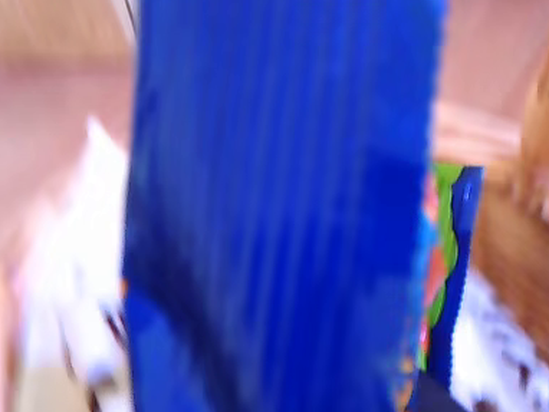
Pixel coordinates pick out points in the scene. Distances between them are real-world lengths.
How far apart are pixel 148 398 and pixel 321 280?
20 millimetres

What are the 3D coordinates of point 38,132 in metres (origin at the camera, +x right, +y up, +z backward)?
(-0.149, 0.046, -0.420)

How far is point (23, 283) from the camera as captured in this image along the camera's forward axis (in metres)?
0.181

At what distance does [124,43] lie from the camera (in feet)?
1.446

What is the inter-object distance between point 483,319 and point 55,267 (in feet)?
0.425

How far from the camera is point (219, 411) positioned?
60 mm

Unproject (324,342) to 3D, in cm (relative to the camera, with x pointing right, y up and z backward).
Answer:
(0.5, -1.2, -5.9)

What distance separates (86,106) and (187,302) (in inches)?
15.51

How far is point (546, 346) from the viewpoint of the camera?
196 millimetres

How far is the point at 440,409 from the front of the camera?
0.314ft

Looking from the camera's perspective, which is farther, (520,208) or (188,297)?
(520,208)

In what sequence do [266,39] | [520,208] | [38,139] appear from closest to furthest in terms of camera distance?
[266,39]
[520,208]
[38,139]

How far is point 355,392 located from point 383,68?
30 millimetres

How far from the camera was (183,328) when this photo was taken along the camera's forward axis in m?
0.061

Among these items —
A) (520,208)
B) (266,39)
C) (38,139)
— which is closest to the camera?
(266,39)

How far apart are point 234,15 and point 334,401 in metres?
0.036

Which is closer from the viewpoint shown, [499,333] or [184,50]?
[184,50]

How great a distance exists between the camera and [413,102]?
5.6cm

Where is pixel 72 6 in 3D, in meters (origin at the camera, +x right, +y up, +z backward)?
(-0.129, 0.128, -0.426)

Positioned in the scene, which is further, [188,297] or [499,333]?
[499,333]

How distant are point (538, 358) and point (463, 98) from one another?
205 mm

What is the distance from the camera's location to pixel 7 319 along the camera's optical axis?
0.568ft

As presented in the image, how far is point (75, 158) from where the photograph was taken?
0.397m
